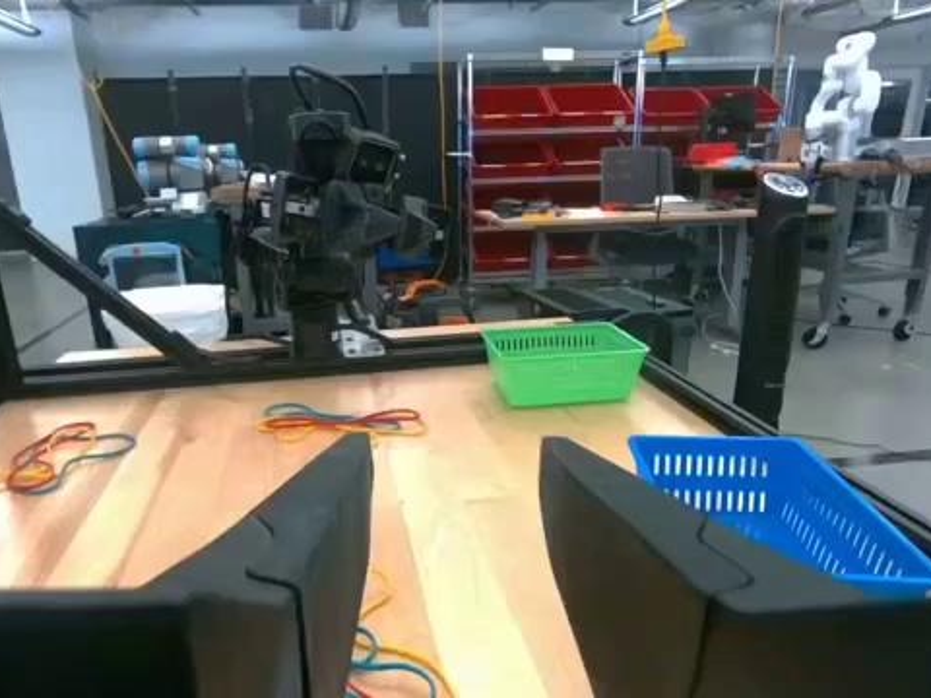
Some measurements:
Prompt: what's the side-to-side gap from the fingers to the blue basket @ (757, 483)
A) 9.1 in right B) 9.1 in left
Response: A) 9.1 in right

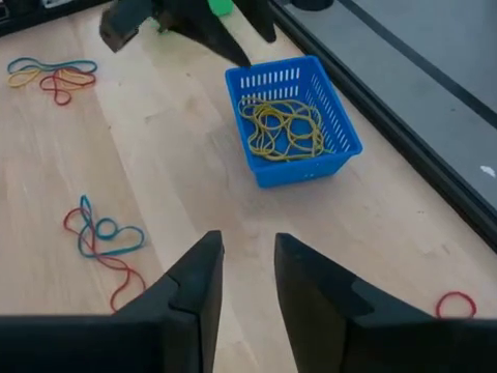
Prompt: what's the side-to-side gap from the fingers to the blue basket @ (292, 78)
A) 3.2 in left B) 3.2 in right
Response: B) 3.2 in right

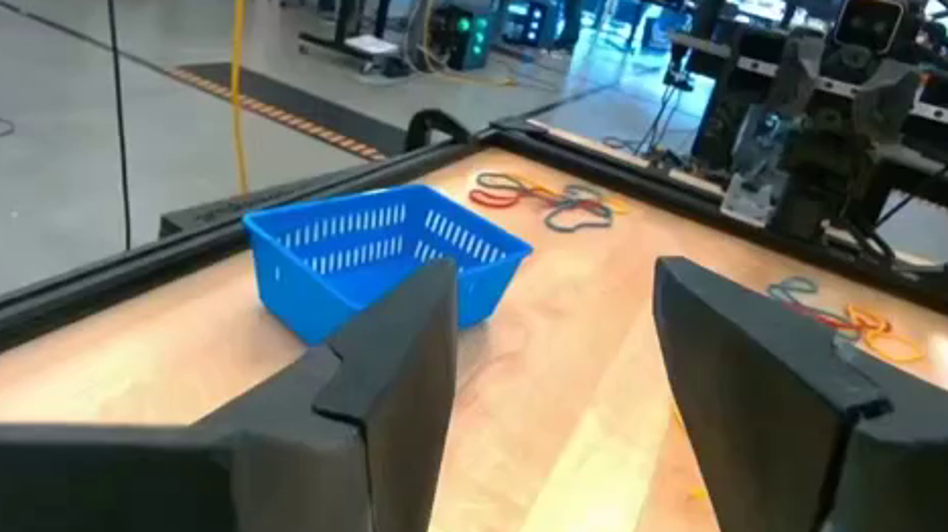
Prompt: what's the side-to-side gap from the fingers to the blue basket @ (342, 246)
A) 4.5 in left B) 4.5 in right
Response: A) 4.5 in left

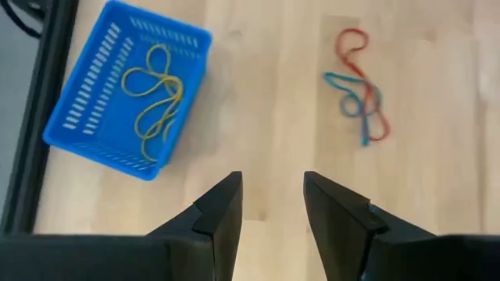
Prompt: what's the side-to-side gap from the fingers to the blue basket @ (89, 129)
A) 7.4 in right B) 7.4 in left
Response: B) 7.4 in left

